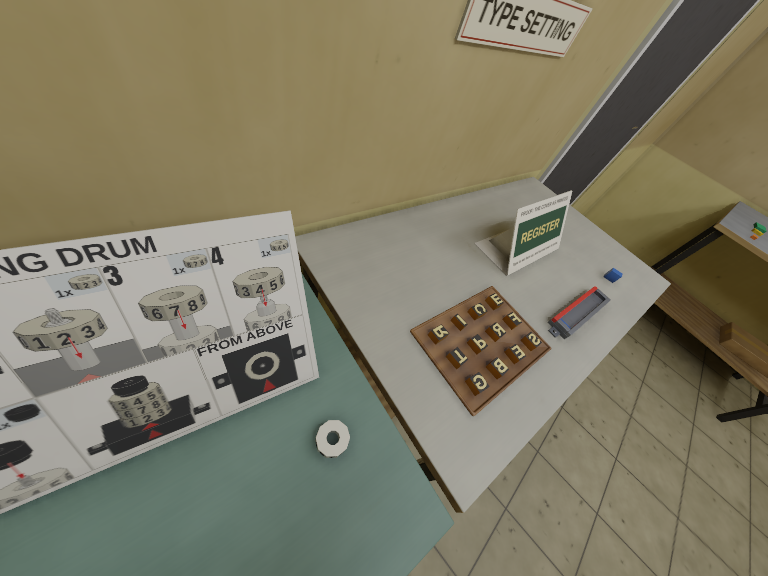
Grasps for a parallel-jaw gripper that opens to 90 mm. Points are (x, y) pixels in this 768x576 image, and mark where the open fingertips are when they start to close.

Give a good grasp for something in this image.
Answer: [[313, 427], [351, 452]]

